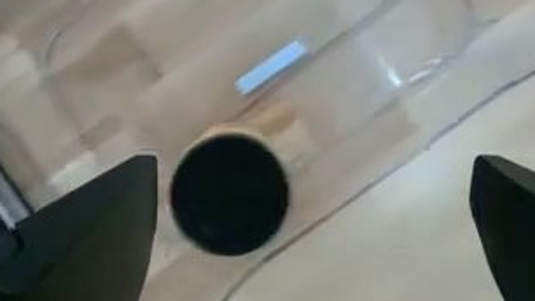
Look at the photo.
> How wide is the black cap at (x=226, y=193), for grasping purposes?
46mm
